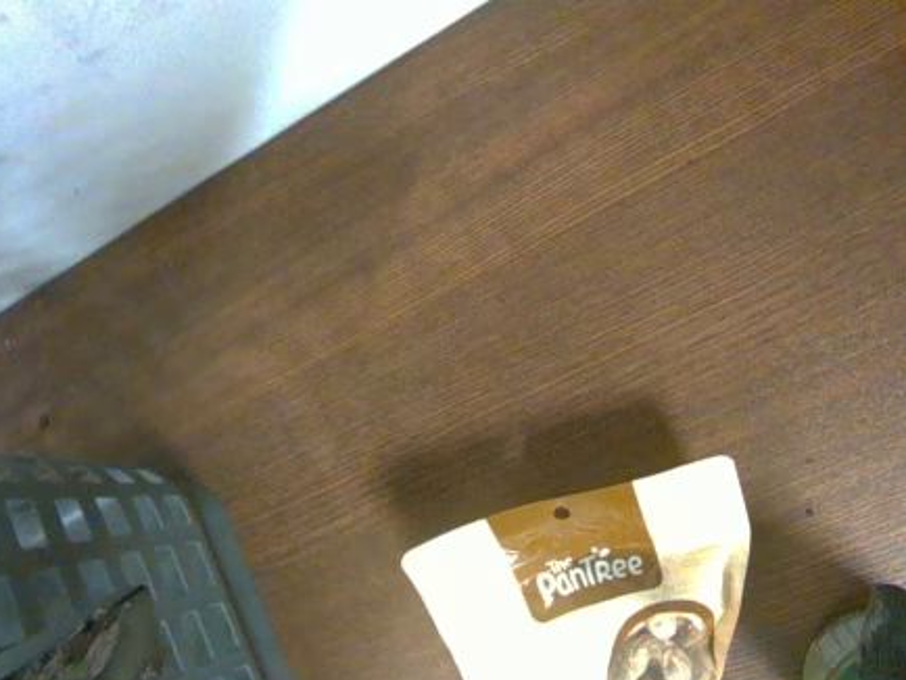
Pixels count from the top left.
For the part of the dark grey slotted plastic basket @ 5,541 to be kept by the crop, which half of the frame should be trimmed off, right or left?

right

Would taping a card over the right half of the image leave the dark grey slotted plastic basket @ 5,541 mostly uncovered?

yes

